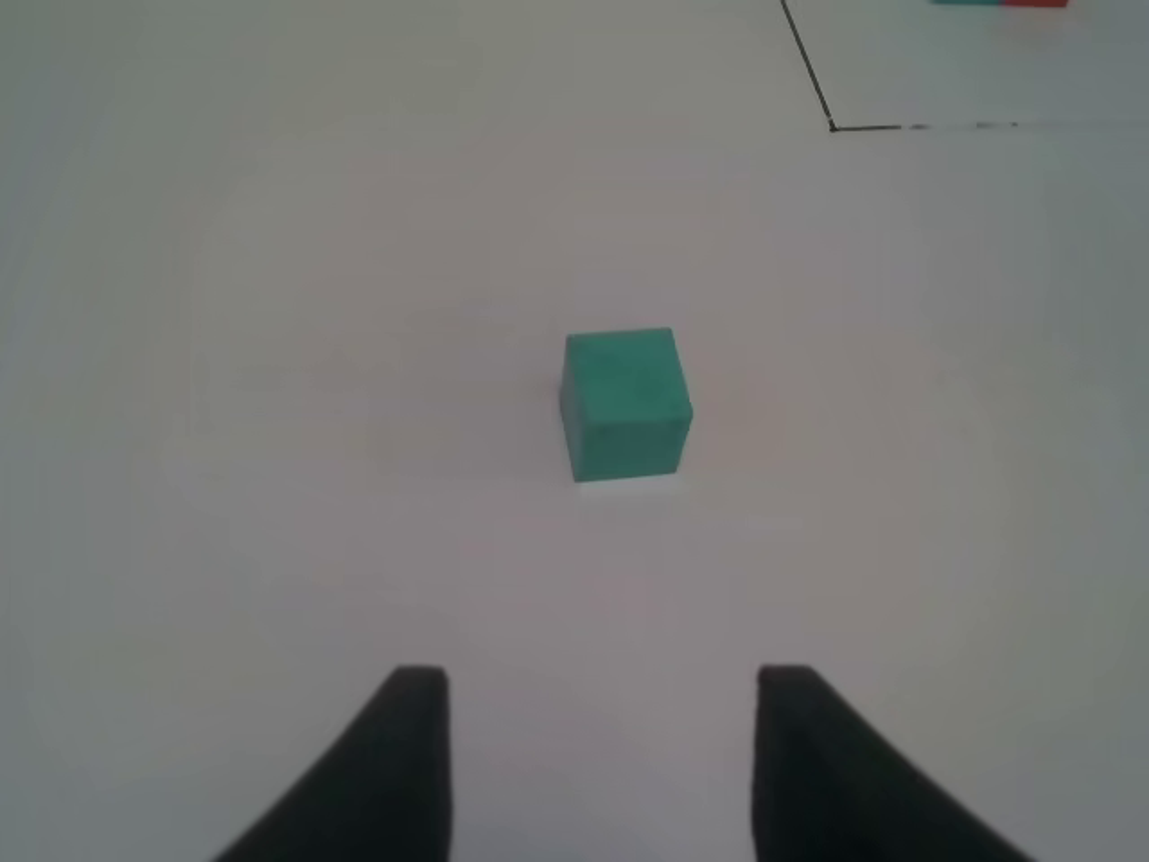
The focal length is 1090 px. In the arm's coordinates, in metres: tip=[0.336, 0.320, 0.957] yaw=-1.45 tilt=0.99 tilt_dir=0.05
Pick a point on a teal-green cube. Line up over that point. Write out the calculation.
Teal-green cube: pixel (623, 399)
Spot straight below the gripper: below the image
Gap right in the image ≈ 0.031 m
Gap up in the image ≈ 0.175 m
Image right, in the arm's axes = (cos(yaw), sin(yaw)) = (cos(-1.45), sin(-1.45)) = (0.121, -0.993)
Image up, in the arm's axes = (-sin(yaw), cos(yaw)) = (0.993, 0.121)
Move = gap right × image right + gap up × image up = 0.031 × (0.121, -0.993) + 0.175 × (0.993, 0.121) = (0.178, -0.010) m
New position = tip + move = (0.336, 0.320) + (0.178, -0.010) = (0.514, 0.310) m
Length of the move = √(0.178² + (-0.010)²) = 0.178 m
Lined up before the move (within 0.02 m)? 0.178 ≥ 0.02, so no
